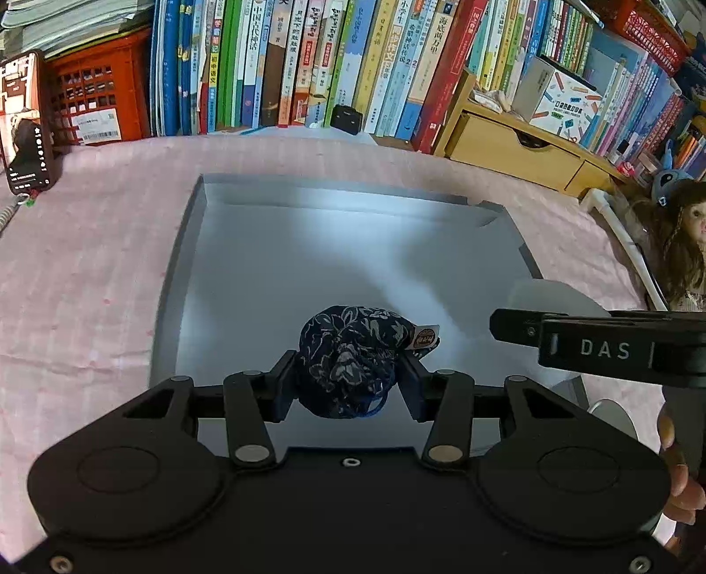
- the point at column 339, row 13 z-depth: 28 centimetres
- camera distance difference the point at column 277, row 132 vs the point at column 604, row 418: 24 centimetres
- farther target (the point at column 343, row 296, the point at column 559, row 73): the point at column 559, row 73
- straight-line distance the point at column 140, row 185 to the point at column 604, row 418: 41 centimetres
